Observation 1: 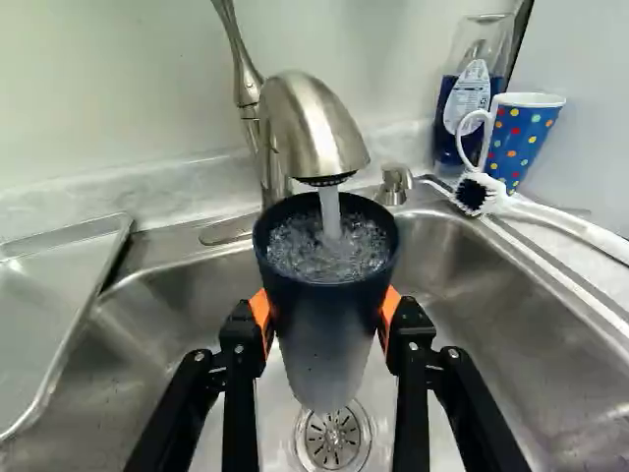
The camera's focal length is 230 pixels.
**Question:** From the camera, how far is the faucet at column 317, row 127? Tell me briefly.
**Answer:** The depth is 12.6 centimetres.

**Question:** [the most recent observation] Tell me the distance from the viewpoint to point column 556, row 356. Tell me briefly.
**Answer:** It's roughly 26.1 centimetres from the lens.

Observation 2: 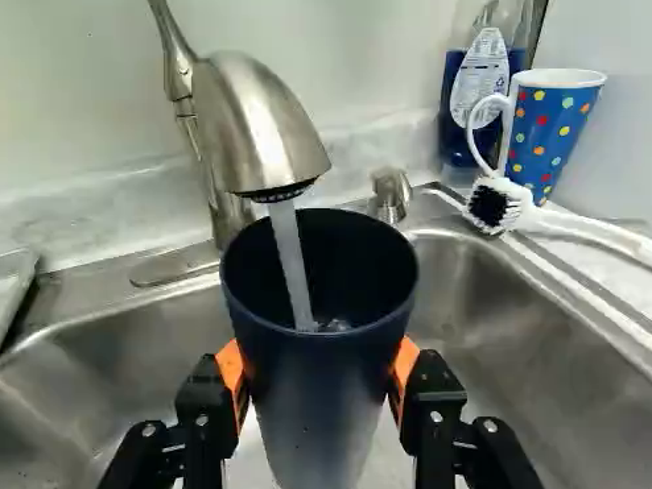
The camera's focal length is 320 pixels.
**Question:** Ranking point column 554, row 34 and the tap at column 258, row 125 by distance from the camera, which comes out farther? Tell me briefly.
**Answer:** Looks like point column 554, row 34.

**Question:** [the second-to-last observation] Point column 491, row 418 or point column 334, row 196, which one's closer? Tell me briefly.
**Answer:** The closer one is point column 491, row 418.

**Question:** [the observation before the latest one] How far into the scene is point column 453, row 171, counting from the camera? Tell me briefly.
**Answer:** Depth: 45.0 centimetres.

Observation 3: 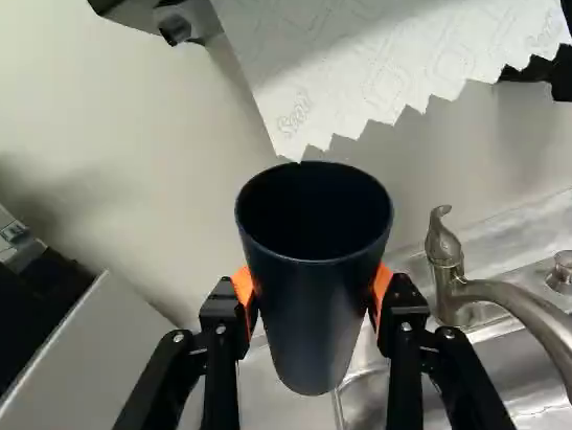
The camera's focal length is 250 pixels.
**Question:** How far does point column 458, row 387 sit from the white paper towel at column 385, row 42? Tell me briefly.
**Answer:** Straight line: 18.6 centimetres.

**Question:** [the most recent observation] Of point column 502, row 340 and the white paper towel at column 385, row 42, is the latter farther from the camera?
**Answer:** No

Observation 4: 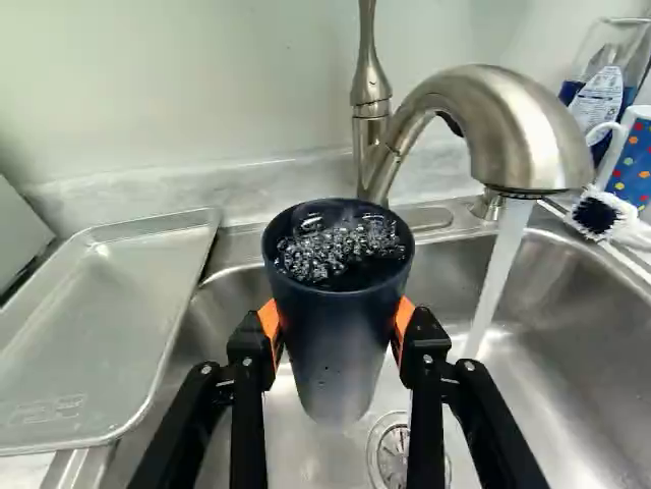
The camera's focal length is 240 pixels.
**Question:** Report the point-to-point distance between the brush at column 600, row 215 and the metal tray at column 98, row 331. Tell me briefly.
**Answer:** Somewhere around 62.3 centimetres.

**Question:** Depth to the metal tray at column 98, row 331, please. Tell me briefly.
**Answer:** Around 26.9 centimetres.

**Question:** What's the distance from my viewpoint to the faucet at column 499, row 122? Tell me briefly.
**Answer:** About 11.8 centimetres.

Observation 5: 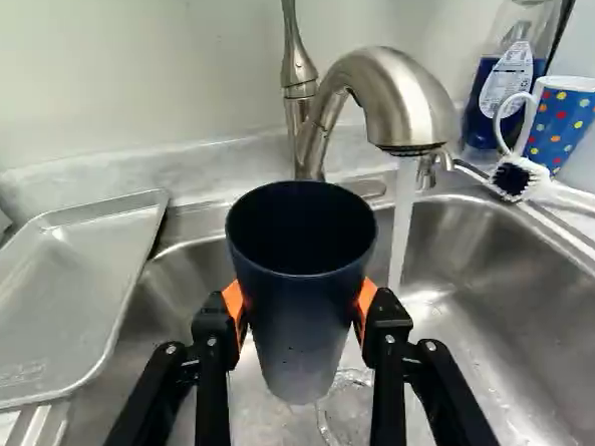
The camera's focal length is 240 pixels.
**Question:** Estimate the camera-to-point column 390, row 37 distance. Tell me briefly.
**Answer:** 38.2 centimetres.

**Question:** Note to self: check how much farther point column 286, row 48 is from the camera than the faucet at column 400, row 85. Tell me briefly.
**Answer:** Something like 14.2 centimetres.

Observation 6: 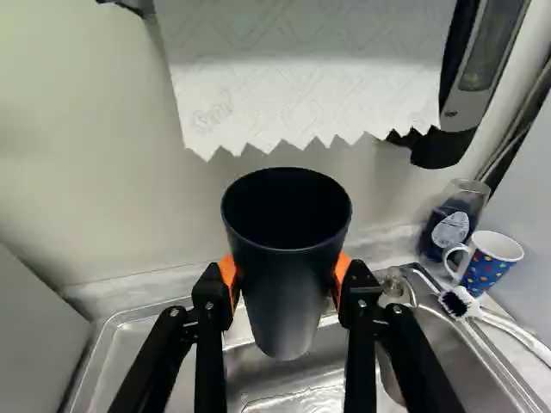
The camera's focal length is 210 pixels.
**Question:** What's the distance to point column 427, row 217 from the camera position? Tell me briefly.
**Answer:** I'd say 54.0 centimetres.

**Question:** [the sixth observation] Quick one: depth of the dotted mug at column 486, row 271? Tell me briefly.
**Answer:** 41.5 centimetres or so.

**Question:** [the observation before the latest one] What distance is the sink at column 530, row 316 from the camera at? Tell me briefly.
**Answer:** Its depth is about 32.1 centimetres.

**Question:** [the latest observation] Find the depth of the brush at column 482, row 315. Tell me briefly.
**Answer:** That's 42.4 centimetres.

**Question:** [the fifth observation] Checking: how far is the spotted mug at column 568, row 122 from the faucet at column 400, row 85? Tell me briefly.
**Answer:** They're about 35.4 centimetres apart.

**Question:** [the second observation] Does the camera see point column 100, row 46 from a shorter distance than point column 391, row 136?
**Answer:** Yes

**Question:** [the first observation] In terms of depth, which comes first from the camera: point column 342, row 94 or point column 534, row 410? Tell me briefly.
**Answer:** Looks like point column 534, row 410.

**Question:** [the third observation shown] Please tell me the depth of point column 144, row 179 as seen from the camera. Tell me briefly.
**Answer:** Estimated at 40.4 centimetres.

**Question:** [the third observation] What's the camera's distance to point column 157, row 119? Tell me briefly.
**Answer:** About 35.8 centimetres from the camera.

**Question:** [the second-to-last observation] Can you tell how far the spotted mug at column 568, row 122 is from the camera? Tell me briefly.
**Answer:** I'd say 31.6 centimetres.

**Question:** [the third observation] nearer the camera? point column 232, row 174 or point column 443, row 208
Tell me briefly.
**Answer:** Point column 443, row 208 is closest.

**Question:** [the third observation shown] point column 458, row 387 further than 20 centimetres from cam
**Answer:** No

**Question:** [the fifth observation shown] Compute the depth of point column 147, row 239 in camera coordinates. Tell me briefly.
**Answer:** Around 33.4 centimetres.

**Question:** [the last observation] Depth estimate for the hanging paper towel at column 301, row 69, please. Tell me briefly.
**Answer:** The hanging paper towel at column 301, row 69 sits about 14.0 centimetres away.

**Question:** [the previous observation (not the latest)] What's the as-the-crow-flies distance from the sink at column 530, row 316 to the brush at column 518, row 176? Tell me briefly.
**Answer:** About 19.6 centimetres apart.

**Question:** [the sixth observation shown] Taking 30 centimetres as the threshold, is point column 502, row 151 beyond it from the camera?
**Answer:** Yes

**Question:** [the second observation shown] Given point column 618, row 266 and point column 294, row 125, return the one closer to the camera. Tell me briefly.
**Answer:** Point column 294, row 125 is nearer the lens.

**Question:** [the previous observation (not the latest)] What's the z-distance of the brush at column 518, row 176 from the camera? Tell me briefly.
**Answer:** Roughly 33.3 centimetres from the viewpoint.

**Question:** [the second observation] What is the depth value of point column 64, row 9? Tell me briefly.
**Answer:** I'd say 31.3 centimetres.

